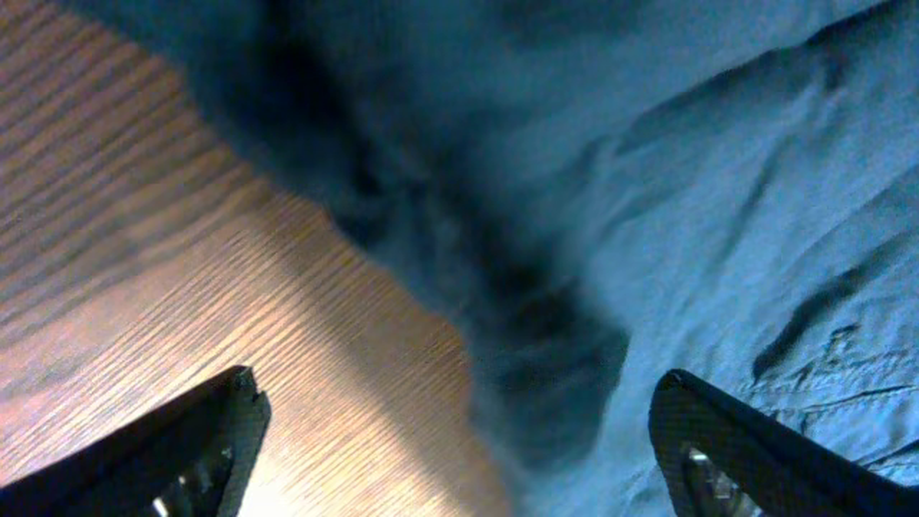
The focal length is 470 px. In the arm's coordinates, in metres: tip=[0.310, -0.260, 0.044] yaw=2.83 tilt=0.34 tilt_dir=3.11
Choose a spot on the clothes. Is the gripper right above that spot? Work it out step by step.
Clothes: at (689, 188)
Going straight down, the gripper lands at: (396, 310)
Error right in the image ≈ 0.084 m
Error up in the image ≈ 0.039 m
Image right, in the arm's axes = (cos(yaw), sin(yaw)) = (cos(2.83), sin(2.83)) = (-0.952, 0.307)
Image up, in the arm's axes = (-sin(yaw), cos(yaw)) = (-0.307, -0.952)
Move = error right * image right + error up * image up = 0.084 * (-0.952, 0.307) + 0.039 * (-0.307, -0.952) = (-0.092, -0.011) m
New position = tip + move = (0.310, -0.260) + (-0.092, -0.011) = (0.218, -0.271) m
Length of the move = sqrt((-0.092)^2 + (-0.011)^2) = 0.093 m
Lined up (within 0.02 m)? 0.093 >= 0.02, so no
